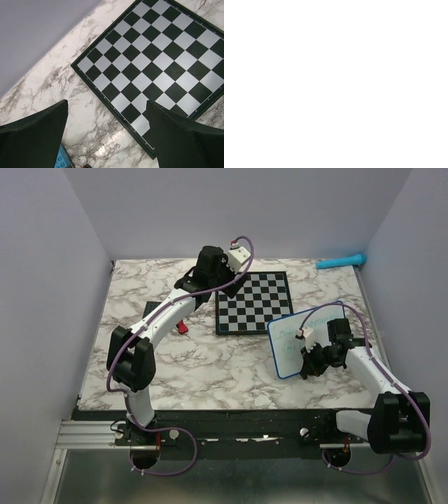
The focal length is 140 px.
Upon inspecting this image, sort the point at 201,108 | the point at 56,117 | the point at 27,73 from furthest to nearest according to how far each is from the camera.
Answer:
the point at 27,73 → the point at 201,108 → the point at 56,117

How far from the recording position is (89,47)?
1.267 ft

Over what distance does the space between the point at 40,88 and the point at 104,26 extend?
0.273 metres

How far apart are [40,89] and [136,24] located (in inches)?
13.49

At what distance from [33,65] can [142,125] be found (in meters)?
0.388

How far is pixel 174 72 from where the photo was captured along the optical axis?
31.7cm

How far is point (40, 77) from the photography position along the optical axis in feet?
1.418

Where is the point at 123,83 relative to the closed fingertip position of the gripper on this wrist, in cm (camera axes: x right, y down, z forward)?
(3.2, -2.4, 19.3)

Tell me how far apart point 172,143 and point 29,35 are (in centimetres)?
42.6

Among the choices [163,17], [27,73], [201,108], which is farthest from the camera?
[27,73]

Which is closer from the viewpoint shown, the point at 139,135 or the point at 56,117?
the point at 56,117

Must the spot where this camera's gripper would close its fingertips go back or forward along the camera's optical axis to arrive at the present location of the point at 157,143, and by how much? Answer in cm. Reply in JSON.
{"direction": "back", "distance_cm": 3.5}

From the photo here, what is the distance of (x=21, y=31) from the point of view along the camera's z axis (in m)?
0.349

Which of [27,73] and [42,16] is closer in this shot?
[42,16]

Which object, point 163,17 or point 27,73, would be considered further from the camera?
point 27,73

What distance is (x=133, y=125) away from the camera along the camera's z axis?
317mm

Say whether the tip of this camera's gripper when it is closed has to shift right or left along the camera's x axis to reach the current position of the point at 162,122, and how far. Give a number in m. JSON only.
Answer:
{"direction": "right", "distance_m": 0.044}

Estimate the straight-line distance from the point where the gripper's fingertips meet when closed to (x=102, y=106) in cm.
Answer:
22.0

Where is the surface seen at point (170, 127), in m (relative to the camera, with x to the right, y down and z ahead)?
(0.037, 0.027, 0.088)

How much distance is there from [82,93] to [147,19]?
10.47 inches

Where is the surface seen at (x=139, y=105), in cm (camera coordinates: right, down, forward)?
(6.2, 4.5, 32.3)

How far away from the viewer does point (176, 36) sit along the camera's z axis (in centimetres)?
33.2

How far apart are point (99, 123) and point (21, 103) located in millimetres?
269

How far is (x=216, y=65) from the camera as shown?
29.9 cm

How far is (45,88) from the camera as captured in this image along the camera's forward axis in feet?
1.376

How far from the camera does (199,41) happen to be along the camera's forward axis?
0.317 meters

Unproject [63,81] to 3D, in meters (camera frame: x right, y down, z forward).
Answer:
(-0.146, -0.012, 0.408)
